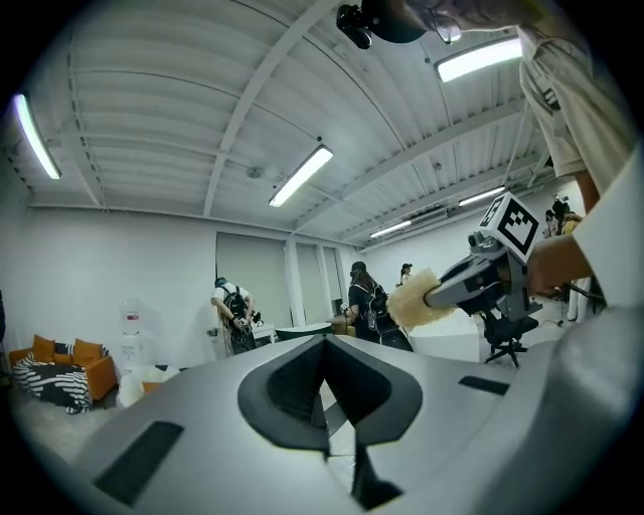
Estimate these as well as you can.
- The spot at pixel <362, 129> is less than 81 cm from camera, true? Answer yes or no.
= no
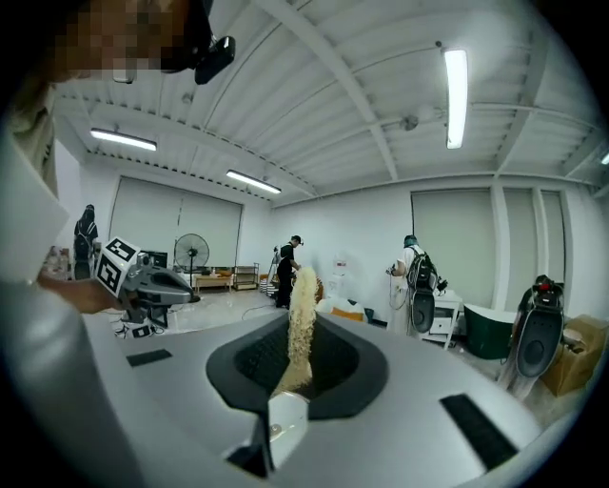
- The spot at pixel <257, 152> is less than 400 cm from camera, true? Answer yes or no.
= yes
